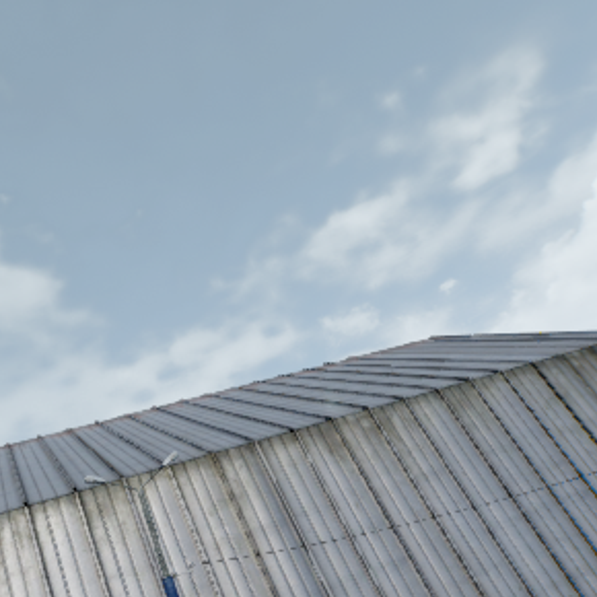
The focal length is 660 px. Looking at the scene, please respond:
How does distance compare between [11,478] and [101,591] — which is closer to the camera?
[101,591]

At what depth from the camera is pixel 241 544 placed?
18115mm

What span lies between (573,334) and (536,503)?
38.5 ft

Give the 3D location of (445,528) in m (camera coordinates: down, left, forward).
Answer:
(7.15, -4.45, 20.10)

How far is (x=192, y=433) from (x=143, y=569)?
7.29 meters

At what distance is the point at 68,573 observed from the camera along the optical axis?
53.5 ft

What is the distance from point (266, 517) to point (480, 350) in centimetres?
1593

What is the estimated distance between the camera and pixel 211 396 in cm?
3261

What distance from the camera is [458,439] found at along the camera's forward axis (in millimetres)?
22648

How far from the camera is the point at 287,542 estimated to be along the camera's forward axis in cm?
1850

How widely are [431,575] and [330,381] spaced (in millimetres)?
12374

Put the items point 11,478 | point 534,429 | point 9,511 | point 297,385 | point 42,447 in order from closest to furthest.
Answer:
1. point 9,511
2. point 11,478
3. point 534,429
4. point 42,447
5. point 297,385

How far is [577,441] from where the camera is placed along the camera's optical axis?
23781 mm

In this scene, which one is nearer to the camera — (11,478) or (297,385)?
(11,478)

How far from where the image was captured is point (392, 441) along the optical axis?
21.9m

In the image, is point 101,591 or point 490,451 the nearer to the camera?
point 101,591

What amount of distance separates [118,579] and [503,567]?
1138 centimetres

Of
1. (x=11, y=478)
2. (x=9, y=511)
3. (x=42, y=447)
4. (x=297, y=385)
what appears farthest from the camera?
(x=297, y=385)

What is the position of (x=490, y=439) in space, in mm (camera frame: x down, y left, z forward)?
(4977, -6439, 22969)

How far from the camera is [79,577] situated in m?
16.3

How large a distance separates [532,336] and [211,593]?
71.2 ft

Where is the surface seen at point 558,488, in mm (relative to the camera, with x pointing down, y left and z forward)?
(6412, -8419, 22150)

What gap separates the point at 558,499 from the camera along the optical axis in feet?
71.2
